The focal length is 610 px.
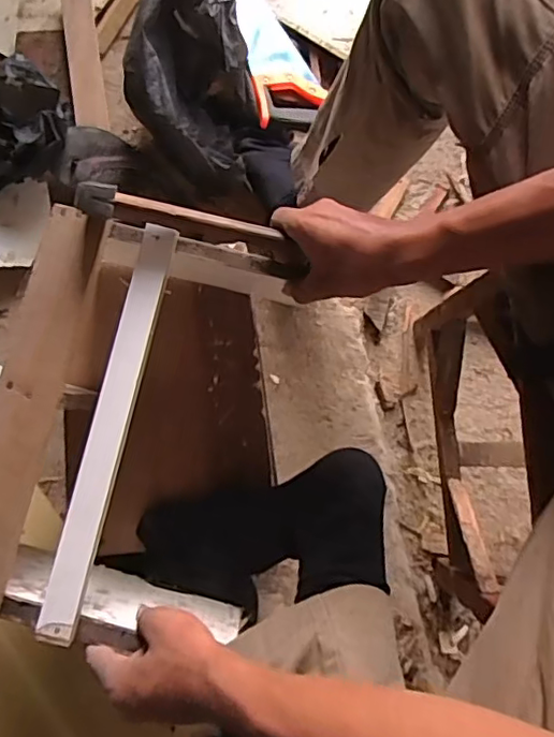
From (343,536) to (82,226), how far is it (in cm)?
36.4

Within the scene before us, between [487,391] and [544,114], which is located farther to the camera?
[487,391]

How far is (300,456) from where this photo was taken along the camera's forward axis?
0.892 metres

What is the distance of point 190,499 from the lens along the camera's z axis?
673 millimetres

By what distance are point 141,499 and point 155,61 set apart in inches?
22.49

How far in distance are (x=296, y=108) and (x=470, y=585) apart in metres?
0.678

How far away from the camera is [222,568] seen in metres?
0.662

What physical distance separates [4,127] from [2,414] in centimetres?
60.5

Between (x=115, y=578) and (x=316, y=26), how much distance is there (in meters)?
0.874

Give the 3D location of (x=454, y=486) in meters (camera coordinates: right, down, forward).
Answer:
(0.216, 0.137, 0.807)

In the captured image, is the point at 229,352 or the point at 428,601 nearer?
the point at 229,352

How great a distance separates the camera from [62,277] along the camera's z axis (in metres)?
0.523

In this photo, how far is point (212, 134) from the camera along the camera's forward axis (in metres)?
0.835

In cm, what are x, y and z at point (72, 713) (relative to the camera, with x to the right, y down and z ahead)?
(-24.9, 40.4, 79.5)

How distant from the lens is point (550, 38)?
0.431 m

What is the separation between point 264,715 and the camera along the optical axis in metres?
0.428

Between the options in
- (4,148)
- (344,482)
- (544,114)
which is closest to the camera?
(544,114)

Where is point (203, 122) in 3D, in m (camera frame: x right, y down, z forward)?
(-0.107, -0.357, 0.827)

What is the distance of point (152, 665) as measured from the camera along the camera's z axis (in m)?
0.480

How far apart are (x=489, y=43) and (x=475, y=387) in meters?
0.576

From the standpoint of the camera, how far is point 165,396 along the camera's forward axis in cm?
68.0

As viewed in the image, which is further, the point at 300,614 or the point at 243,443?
the point at 243,443

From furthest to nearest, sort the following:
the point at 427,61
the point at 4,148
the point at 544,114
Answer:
1. the point at 4,148
2. the point at 427,61
3. the point at 544,114
